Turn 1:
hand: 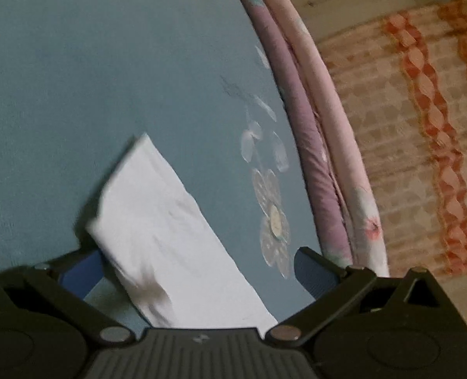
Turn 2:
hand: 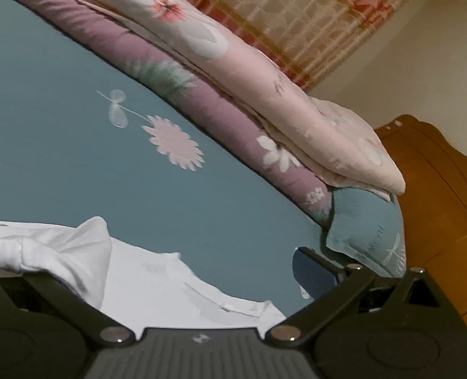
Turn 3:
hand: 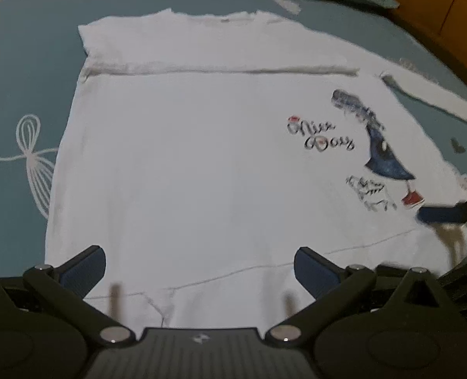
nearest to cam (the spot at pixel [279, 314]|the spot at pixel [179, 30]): The spot at pixel [279, 314]
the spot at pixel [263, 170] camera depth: 254 millimeters
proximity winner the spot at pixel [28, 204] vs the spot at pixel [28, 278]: The spot at pixel [28, 278]
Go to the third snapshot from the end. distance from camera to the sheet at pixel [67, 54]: 121 millimeters
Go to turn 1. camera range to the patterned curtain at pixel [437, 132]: 1946 millimeters
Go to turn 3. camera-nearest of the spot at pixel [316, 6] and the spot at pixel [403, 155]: The spot at pixel [403, 155]
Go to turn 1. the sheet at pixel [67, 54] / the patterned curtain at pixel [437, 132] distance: 2588 millimeters
